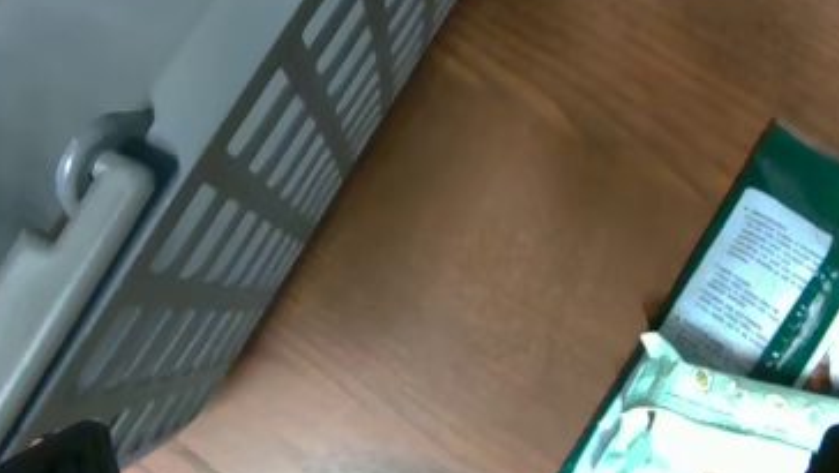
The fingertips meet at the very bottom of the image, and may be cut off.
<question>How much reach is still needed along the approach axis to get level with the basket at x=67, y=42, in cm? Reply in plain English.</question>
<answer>For the fingertips to be even with the basket at x=67, y=42, the arm must advance 33.2 centimetres.</answer>
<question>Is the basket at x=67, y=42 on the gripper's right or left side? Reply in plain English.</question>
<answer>With the gripper as reference, the basket at x=67, y=42 sits to the left.</answer>
